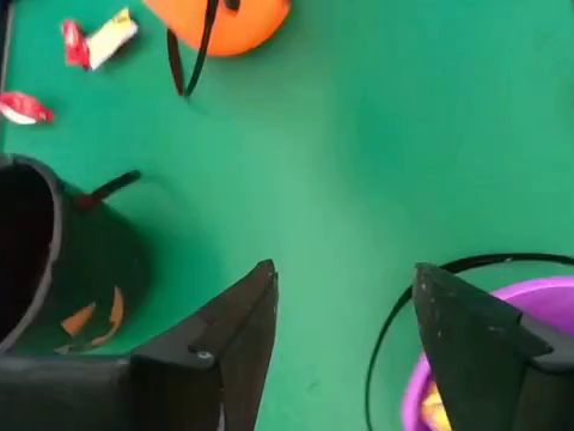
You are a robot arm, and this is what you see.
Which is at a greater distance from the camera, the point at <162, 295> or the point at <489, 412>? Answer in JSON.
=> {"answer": "point at <162, 295>"}
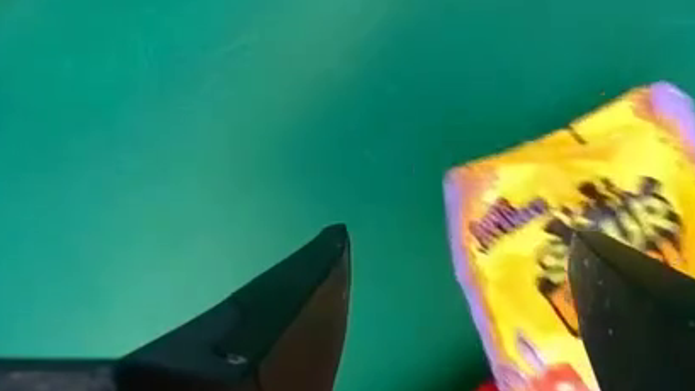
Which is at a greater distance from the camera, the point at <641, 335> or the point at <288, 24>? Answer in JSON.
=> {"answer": "point at <288, 24>"}
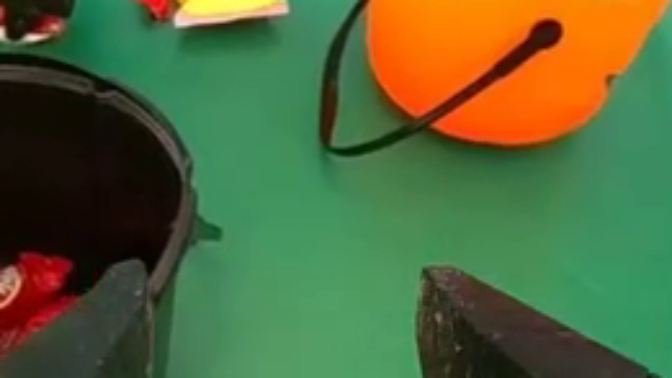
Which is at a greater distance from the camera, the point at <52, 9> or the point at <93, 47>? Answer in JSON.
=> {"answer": "point at <93, 47>"}
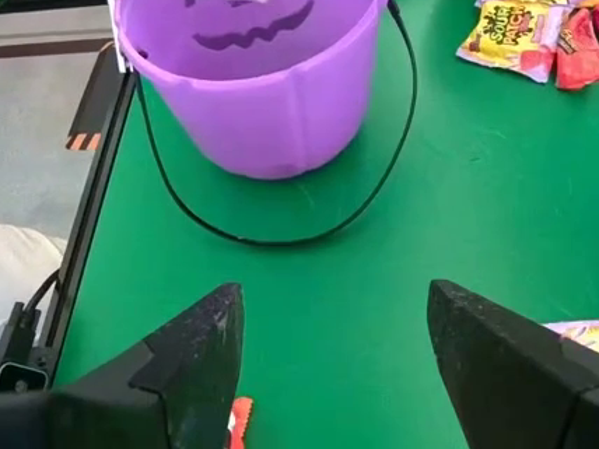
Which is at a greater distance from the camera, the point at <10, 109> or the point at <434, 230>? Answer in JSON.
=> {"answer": "point at <10, 109>"}
